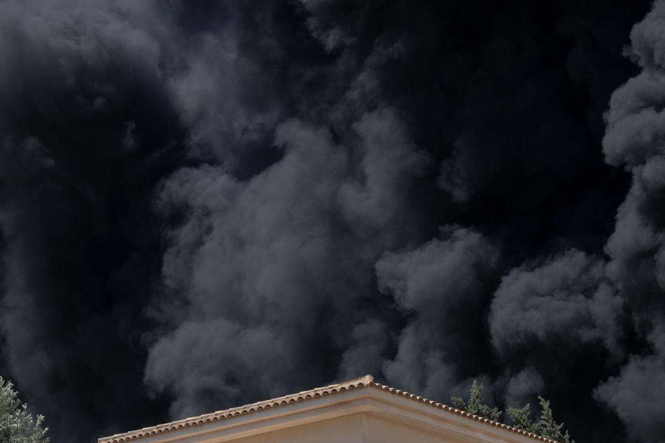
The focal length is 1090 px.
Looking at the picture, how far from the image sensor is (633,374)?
42.8 metres

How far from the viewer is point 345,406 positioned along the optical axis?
723 inches

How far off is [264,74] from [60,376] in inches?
734

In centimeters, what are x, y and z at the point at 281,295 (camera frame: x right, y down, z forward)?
(-255, 370, 5392)

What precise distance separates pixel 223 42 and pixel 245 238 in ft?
35.2

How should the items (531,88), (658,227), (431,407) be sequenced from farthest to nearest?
(531,88)
(658,227)
(431,407)

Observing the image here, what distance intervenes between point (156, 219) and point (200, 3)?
11.7 meters

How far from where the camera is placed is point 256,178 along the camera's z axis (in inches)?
2239

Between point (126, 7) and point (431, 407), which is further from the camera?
point (126, 7)

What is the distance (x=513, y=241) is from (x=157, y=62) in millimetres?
20636

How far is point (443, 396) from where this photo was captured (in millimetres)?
48202

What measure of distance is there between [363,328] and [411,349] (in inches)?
138

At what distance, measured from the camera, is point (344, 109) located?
55.1 meters

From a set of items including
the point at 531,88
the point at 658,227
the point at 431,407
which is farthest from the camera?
the point at 531,88

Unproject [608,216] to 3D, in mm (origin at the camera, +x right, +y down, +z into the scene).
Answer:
(12292, -219, 48284)

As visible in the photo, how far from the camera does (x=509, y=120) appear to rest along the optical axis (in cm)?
4907

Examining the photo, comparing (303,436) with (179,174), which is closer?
(303,436)

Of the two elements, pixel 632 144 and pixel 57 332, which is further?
pixel 57 332

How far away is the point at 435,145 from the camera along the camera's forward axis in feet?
169

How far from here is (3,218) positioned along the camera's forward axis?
51.0m

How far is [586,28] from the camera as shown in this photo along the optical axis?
160ft

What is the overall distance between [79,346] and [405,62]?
21500 millimetres

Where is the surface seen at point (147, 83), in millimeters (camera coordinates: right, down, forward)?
(-9300, -6912, 54763)
